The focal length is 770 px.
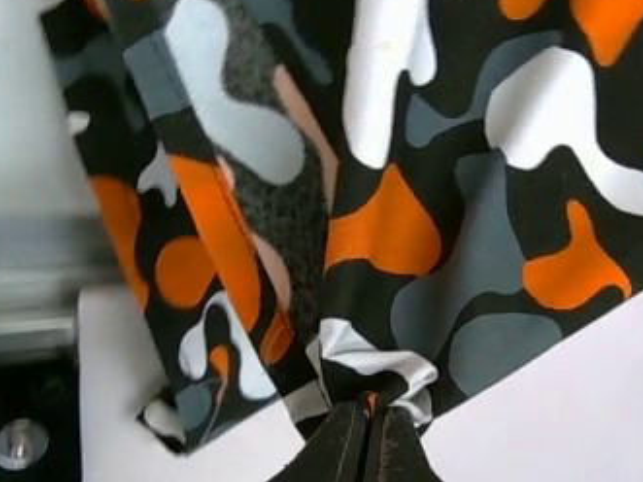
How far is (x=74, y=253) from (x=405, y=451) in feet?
0.683

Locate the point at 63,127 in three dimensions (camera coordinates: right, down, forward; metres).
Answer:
(-0.085, -0.037, 0.270)

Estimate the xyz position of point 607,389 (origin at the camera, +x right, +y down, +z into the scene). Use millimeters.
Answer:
(183, 95, 467)

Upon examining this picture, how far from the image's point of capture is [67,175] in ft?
0.908

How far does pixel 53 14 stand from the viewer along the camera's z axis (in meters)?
0.249

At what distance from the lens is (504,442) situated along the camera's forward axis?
441 millimetres

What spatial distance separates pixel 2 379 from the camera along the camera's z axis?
11.40 inches

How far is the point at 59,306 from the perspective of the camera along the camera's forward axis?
0.296 m

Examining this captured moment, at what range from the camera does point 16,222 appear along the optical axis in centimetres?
27.7

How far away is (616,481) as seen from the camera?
521mm

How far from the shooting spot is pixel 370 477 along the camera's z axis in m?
0.100

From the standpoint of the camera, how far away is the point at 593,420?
47.4 cm

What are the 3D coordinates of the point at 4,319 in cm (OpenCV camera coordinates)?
(-11.5, 2.9, 28.9)
